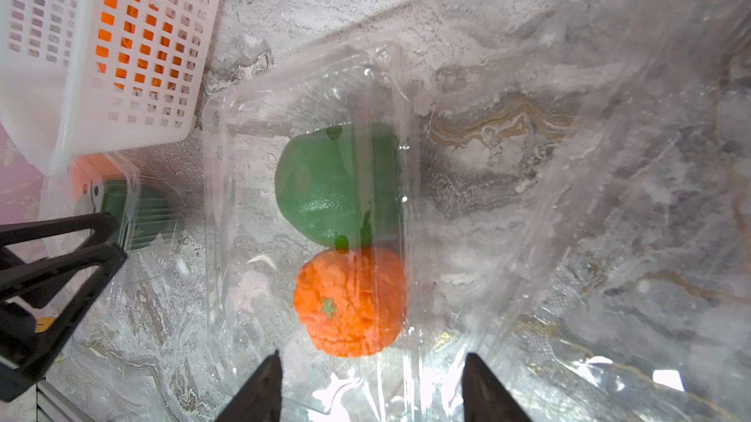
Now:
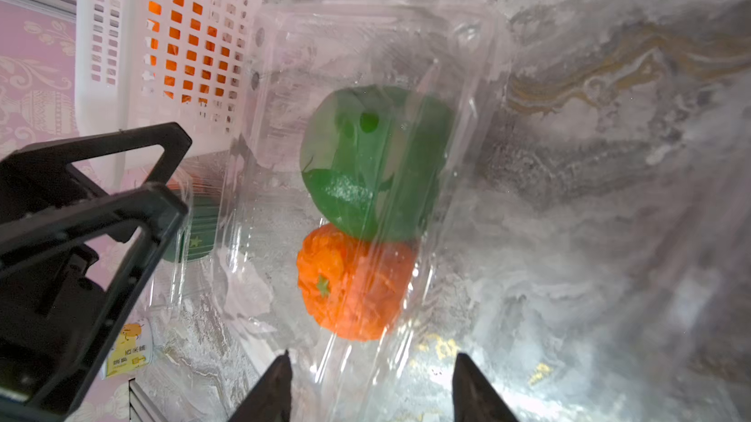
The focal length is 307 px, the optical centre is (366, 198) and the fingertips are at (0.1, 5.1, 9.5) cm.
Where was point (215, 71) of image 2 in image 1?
[168, 66]
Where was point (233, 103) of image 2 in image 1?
[186, 97]
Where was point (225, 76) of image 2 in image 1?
[178, 71]
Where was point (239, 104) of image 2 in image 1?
[190, 98]
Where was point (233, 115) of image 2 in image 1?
[185, 109]
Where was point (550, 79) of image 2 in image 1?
[460, 122]
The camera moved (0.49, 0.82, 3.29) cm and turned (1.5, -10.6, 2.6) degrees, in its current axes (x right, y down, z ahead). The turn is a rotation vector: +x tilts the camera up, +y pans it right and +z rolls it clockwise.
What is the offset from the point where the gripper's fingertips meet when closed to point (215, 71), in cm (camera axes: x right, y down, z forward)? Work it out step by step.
In image 1: (168, 66)
Lens distortion: small
With the camera's turn undone = (168, 66) rotated by (-1.5, 10.6, -2.6) degrees = (237, 94)
Disparity in y = 94 - 71 = 23 px
Pixels from centre = 94 - 198 = -104 px
Depth = (focal length · move down - pixels from centre · move ahead) / disparity = (307 · 0.82 - (-104) · 3.29) / 23 = (251.74 - (-342.16)) / 23 = 593.9 / 23 = 25.8 cm
Right of the camera ≈ -12.8 cm
Down from the camera ≈ -9.9 cm
Offset = (right, down, depth) - fingertips = (-12.8, -9.9, 25.8) - (0.1, 5.1, 9.5) = (-12.9, -15.0, 16.3) cm
Between the fingers? no
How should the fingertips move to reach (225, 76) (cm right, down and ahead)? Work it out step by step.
In image 1: (178, 71)
Lens distortion: small
With the camera's turn undone = (178, 71) rotated by (-1.5, 10.6, -2.6) degrees = (246, 98)
Disparity in y = 98 - 76 = 22 px
Pixels from centre = 98 - 198 = -100 px
Depth = (focal length · move down - pixels from centre · move ahead) / disparity = (307 · 0.82 - (-100) · 3.29) / 22 = (251.74 - (-329)) / 22 = 580.74 / 22 = 26.4 cm
Right of the camera ≈ -12.2 cm
Down from the camera ≈ -9.8 cm
Offset = (right, down, depth) - fingertips = (-12.2, -9.8, 26.4) - (0.1, 5.1, 9.5) = (-12.3, -14.9, 16.9) cm
Between the fingers? no
